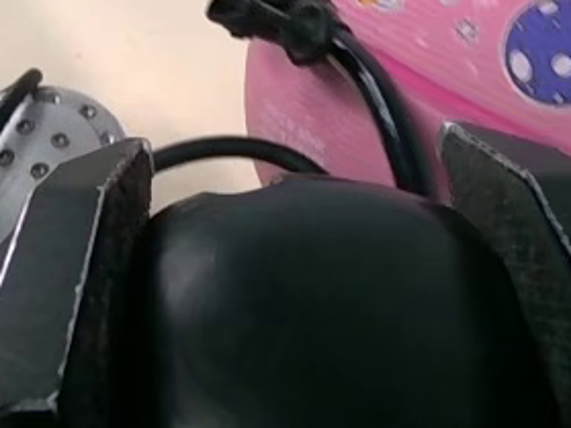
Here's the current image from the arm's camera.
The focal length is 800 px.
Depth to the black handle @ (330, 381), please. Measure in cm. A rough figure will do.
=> Relative to the camera, the black handle @ (330, 381) sits at a depth of 7 centimetres.
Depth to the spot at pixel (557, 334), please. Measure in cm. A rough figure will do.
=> Relative to the camera, the spot at pixel (557, 334) sits at a depth of 7 centimetres.
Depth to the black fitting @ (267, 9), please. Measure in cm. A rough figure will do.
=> Relative to the camera, the black fitting @ (267, 9) sits at a depth of 20 centimetres.
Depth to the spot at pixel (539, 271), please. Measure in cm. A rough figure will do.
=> Relative to the camera, the spot at pixel (539, 271) sits at a depth of 8 centimetres.
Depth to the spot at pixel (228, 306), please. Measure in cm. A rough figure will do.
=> Relative to the camera, the spot at pixel (228, 306) sits at a depth of 7 centimetres.
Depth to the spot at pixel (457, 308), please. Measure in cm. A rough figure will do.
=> Relative to the camera, the spot at pixel (457, 308) sits at a depth of 8 centimetres.
